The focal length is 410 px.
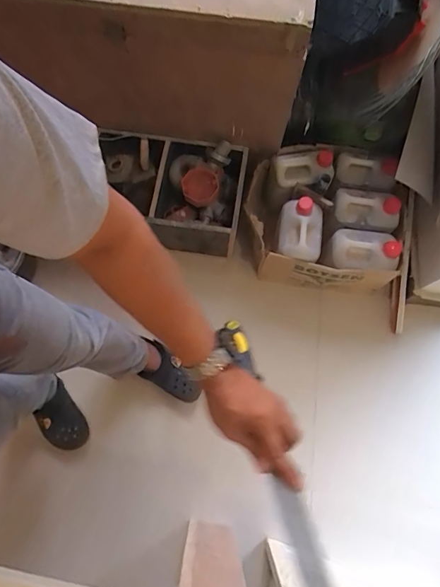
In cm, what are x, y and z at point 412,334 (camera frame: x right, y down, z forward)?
(56.2, 11.3, 124.5)

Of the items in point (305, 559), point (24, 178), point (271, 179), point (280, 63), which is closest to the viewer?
point (24, 178)

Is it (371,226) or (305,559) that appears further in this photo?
(371,226)

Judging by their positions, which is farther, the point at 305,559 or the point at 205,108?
the point at 205,108

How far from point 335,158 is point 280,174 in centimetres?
16.3

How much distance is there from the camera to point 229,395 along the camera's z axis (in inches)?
19.27

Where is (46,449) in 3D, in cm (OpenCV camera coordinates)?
(-47.6, 42.2, 117.8)

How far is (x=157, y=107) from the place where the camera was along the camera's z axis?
1107mm

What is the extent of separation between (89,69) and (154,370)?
2.712ft

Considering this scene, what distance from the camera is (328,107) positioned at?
1120mm

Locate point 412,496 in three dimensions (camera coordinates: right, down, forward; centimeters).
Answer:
(52.9, 55.1, 122.4)

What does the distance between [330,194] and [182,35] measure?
0.56m

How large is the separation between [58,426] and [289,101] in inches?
40.67

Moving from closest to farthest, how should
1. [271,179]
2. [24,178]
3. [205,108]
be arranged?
[24,178] < [205,108] < [271,179]

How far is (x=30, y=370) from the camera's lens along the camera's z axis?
2.350ft

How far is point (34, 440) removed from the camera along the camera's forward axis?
1.18 metres

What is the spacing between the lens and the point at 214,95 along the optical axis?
1032 mm

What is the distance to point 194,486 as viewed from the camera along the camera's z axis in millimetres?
1155

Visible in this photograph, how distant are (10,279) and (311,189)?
82.5 centimetres

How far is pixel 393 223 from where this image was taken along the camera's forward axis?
1144mm

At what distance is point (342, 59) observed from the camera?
995mm

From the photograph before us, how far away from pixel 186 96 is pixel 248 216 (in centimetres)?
36.4
